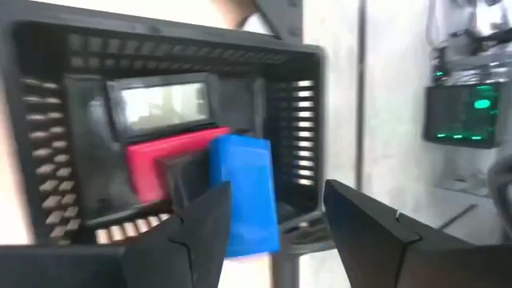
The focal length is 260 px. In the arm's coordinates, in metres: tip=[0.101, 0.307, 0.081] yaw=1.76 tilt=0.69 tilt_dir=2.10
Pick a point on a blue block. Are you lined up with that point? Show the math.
Blue block: pixel (243, 192)
Going straight down, the gripper lands at: (240, 177)
Gap right in the image ≈ 0.000 m
Gap up in the image ≈ -0.008 m
Image right, in the arm's axes = (cos(yaw), sin(yaw)) = (cos(1.76), sin(1.76)) = (-0.188, 0.982)
Image up, in the arm's axes = (-sin(yaw), cos(yaw)) = (-0.982, -0.188)
Move = gap right × image right + gap up × image up = 0.000 × (-0.188, 0.982) + (-0.008) × (-0.982, -0.188) = (0.008, 0.002) m
Target = tip + move = (0.101, 0.307) + (0.008, 0.002) = (0.109, 0.309) m
Distance to move = √(0.008² + 0.002²) = 0.008 m
Lined up (within 0.02 m)? 0.008 < 0.02, so yes
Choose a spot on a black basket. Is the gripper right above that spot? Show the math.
Black basket: pixel (48, 120)
Going straight down, the gripper lands at: (240, 177)
Gap right in the image ≈ -0.076 m
Gap up in the image ≈ 0.030 m
Image right, in the arm's axes = (cos(yaw), sin(yaw)) = (cos(1.76), sin(1.76)) = (-0.188, 0.982)
Image up, in the arm's axes = (-sin(yaw), cos(yaw)) = (-0.982, -0.188)
Move = gap right × image right + gap up × image up = -0.076 × (-0.188, 0.982) + 0.030 × (-0.982, -0.188) = (-0.015, -0.080) m
Target = tip + move = (0.101, 0.307) + (-0.015, -0.080) = (0.086, 0.227) m
Distance to move = √((-0.015)² + (-0.080)²) = 0.081 m
Lined up (within 0.02 m)? 0.081 ≥ 0.02, so no
